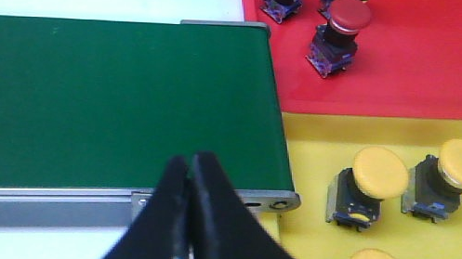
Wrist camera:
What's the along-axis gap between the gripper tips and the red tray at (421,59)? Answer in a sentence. Moving straight along its axis, the tool tip reaches the level of the red tray at (421,59) after 35.5 cm.
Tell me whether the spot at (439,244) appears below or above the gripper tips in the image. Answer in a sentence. The spot at (439,244) appears below the gripper tips in the image.
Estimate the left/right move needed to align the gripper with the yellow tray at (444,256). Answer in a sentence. To be in line with the yellow tray at (444,256), the fingertips should slide 19.4 cm to the right.
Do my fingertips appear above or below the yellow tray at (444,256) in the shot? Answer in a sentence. In the shot, the fingertips are above the yellow tray at (444,256).
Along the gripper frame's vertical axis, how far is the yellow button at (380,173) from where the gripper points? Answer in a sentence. In gripper coordinates, the vertical correction needed to align with the yellow button at (380,173) is 10.7 cm down.
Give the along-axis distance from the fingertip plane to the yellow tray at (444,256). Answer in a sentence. Along where the gripper points, the separation between its tips and the yellow tray at (444,256) is 18.6 cm.
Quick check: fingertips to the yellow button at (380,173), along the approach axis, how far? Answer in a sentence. The yellow button at (380,173) lies ahead of the gripper tips, along the gripper axis, by 16.9 cm.
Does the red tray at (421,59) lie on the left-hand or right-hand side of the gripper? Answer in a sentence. To grasp the red tray at (421,59), the jaws have to slide right.
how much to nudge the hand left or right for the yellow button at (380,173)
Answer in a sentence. Centering the tool tip on the yellow button at (380,173) calls for a sideways translation of 12.5 cm to the right.
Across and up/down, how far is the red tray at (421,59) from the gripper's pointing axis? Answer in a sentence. The in-plane displacement from the gripper axis to the red tray at (421,59) amounts to 23.6 cm to the right and 9.2 cm down.
